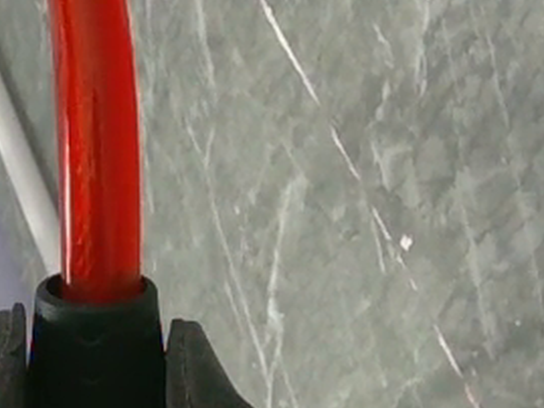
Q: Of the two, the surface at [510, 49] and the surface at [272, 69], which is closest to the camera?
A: the surface at [510, 49]
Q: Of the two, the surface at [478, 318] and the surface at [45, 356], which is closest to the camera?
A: the surface at [45, 356]
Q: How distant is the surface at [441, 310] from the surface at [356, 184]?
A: 6.7 cm
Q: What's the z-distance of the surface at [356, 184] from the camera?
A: 40.7 cm
